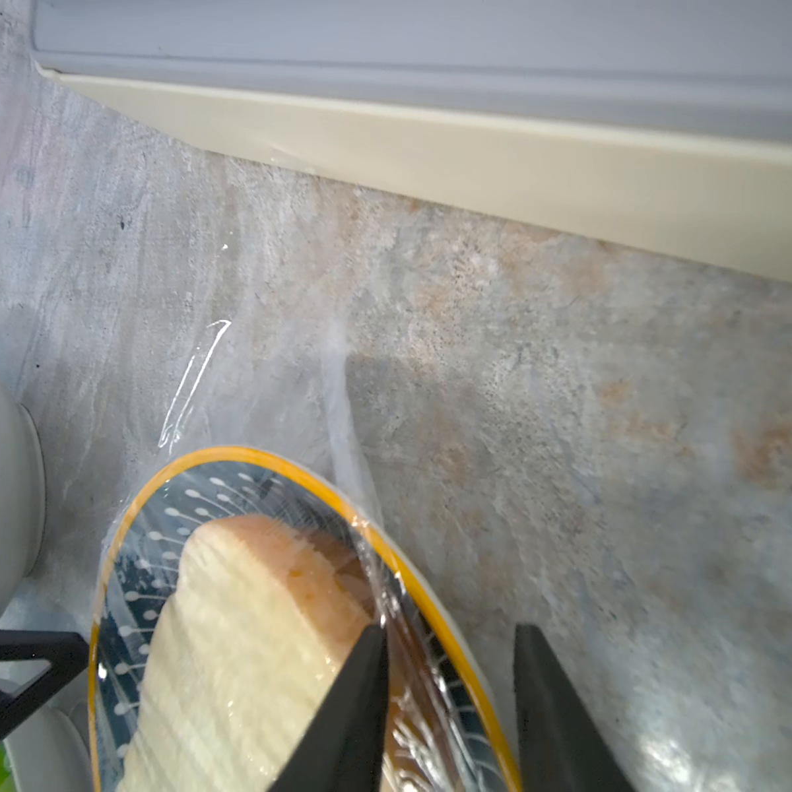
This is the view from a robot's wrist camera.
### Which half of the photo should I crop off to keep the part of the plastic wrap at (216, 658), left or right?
Right.

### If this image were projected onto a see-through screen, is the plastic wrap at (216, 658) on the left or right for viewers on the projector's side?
Left.

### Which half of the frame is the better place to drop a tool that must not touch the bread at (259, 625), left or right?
Right.

